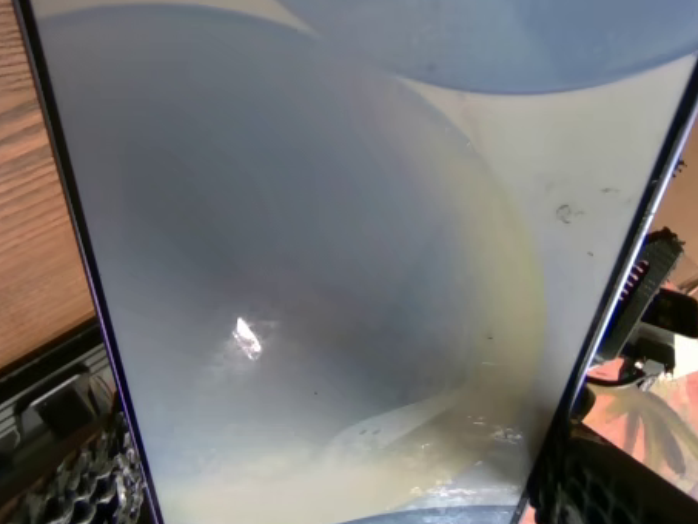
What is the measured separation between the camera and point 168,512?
9.6 centimetres

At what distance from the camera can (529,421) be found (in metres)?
0.084

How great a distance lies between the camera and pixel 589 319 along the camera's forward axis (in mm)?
73

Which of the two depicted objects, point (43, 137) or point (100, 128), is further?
point (43, 137)

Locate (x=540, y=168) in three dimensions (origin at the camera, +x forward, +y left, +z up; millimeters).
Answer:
(64, -24, 12)

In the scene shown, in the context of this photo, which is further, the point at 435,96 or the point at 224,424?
the point at 224,424

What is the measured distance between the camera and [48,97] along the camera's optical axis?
0.198ft

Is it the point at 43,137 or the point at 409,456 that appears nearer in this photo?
the point at 409,456

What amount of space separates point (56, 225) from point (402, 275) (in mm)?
205

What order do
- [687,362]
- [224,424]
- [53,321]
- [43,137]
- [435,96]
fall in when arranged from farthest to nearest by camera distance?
[687,362] → [53,321] → [43,137] → [224,424] → [435,96]

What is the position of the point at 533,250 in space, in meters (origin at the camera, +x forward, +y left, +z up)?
(0.069, -0.025, 0.002)

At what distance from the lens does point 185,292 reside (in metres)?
0.073

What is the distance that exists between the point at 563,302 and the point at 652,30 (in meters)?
0.036

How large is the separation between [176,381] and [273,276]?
0.026m

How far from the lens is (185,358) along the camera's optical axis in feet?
0.260

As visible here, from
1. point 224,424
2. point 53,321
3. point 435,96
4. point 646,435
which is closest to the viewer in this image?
point 435,96

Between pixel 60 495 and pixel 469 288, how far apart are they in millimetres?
62

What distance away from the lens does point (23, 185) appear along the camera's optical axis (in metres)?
0.188

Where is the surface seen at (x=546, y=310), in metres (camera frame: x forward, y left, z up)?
(0.073, -0.029, -0.007)

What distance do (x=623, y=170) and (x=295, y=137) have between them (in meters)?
0.042

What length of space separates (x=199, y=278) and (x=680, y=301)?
1.184 ft

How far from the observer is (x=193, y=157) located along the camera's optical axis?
64 millimetres

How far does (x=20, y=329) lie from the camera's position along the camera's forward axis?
0.900ft
